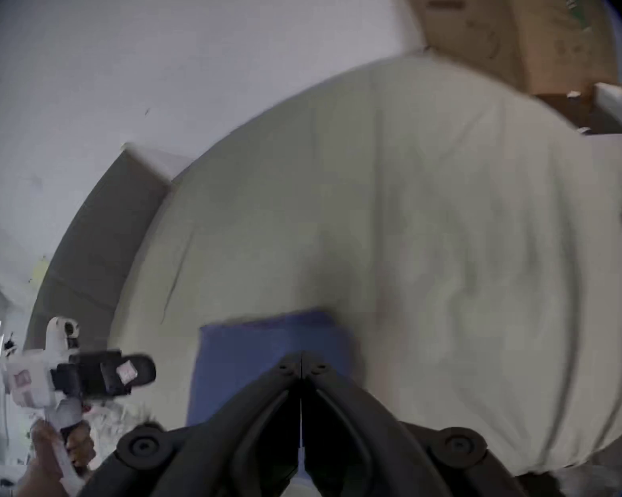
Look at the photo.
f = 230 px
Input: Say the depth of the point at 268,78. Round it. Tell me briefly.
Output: The point at 268,78 appears at a camera distance of 78 cm.
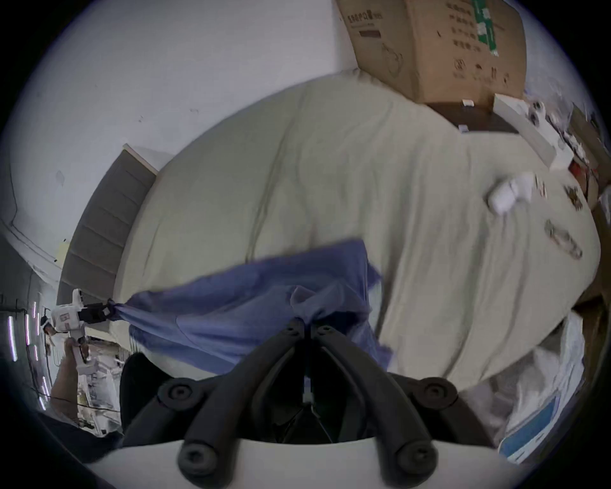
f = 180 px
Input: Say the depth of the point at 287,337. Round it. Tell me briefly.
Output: The point at 287,337 appears at a camera distance of 8 cm.
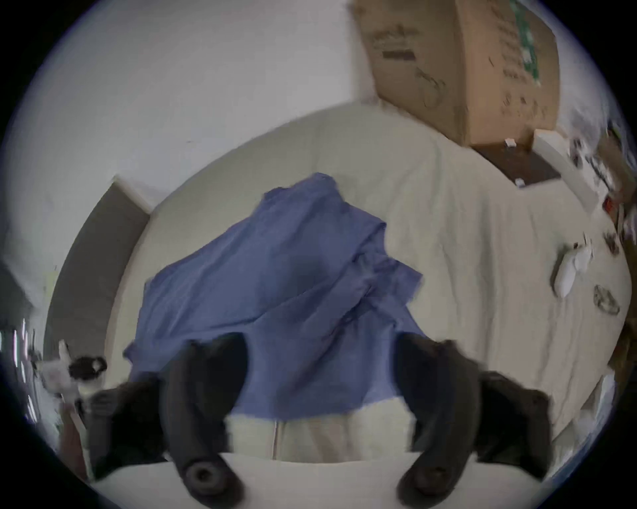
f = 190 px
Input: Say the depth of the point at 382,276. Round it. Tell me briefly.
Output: The point at 382,276 appears at a camera distance of 24 cm.
